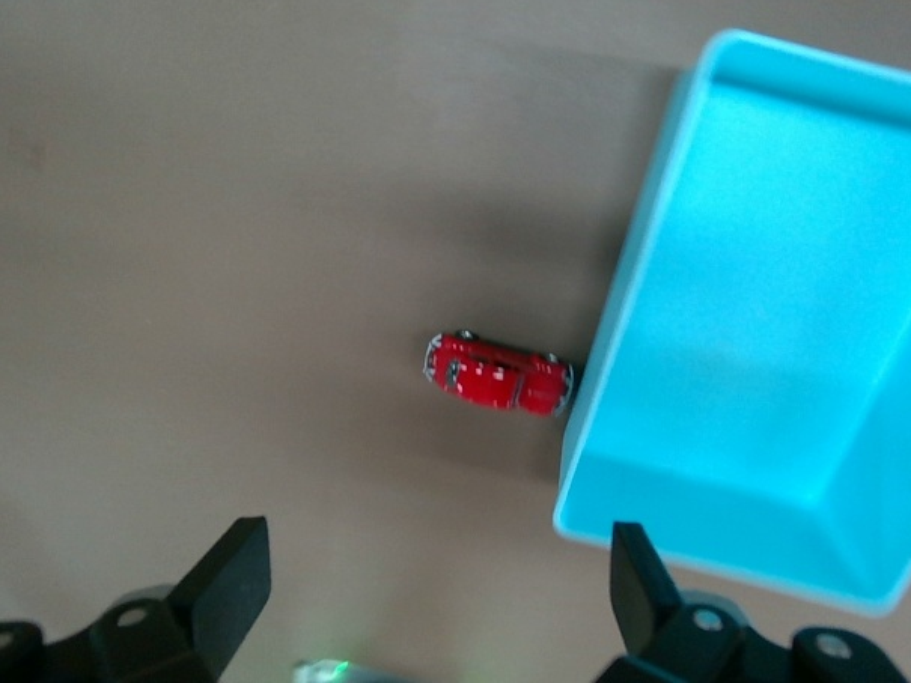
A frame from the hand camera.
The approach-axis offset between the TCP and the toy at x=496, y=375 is 267 millimetres.
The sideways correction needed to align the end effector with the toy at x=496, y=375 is 22 millimetres right.
